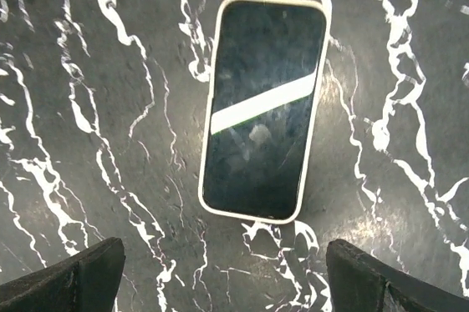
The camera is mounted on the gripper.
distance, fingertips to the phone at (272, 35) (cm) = 17.3
